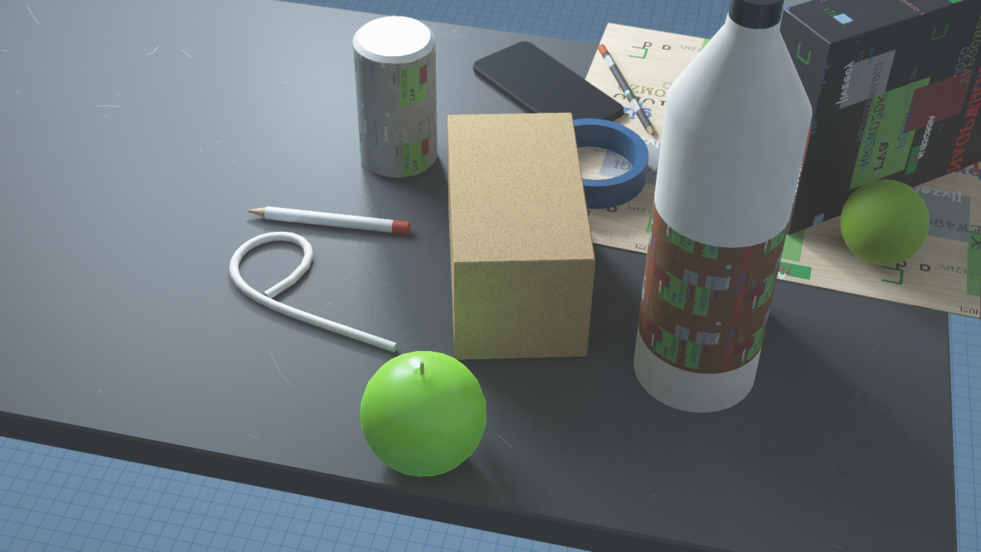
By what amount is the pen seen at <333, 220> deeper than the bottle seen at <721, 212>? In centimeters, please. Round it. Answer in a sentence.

How much farther the pen seen at <333, 220> is than the bottle seen at <721, 212> from the camera: 26 cm.

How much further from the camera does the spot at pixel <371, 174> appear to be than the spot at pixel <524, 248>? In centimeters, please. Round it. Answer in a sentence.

From the viewpoint, the spot at pixel <371, 174> is farther than the spot at pixel <524, 248> by approximately 21 cm.

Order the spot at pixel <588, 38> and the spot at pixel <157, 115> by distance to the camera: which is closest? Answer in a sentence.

Comparing the spot at pixel <588, 38> with the spot at pixel <157, 115>, the nearer to the camera is the spot at pixel <157, 115>.

